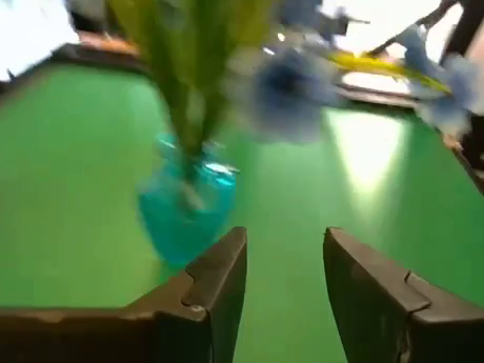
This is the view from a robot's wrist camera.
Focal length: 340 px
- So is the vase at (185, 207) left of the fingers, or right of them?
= left
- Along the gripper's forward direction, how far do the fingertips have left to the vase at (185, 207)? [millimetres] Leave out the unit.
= 147
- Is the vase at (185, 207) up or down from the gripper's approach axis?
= down
